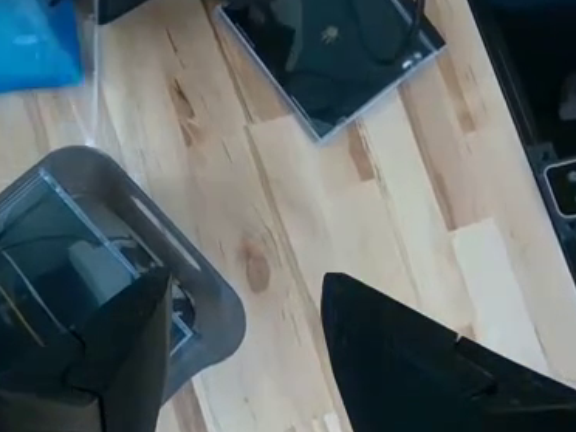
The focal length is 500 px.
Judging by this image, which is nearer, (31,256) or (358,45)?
(31,256)

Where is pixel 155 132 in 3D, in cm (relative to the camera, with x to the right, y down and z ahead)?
(-9.2, -5.8, 33.7)

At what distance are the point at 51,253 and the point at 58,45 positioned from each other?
15.9cm

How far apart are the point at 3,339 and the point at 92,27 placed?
8.77 inches

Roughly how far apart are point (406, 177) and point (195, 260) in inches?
8.04

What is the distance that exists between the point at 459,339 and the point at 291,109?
31.2cm

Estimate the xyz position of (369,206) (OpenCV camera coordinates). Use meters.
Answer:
(0.058, -0.007, 0.386)

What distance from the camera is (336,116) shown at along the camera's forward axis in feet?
1.26

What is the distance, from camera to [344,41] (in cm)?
39.8

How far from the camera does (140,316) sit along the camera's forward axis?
0.08 meters

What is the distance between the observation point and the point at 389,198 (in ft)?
1.29

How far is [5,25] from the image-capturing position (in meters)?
0.30

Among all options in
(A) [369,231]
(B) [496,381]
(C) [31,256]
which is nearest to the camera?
(B) [496,381]

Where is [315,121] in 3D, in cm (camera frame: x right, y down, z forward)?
(1.9, -7.0, 37.8)

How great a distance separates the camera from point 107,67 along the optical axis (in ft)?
1.09

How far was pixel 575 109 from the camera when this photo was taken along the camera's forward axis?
1.653 feet

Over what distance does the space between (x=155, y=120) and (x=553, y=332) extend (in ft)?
1.14

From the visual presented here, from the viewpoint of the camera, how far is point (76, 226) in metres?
0.24

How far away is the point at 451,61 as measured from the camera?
43.2cm

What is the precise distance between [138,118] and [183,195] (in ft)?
0.20

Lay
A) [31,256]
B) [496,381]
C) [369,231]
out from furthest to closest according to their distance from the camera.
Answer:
[369,231]
[31,256]
[496,381]

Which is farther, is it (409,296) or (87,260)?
(409,296)

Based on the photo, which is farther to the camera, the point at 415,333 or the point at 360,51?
the point at 360,51
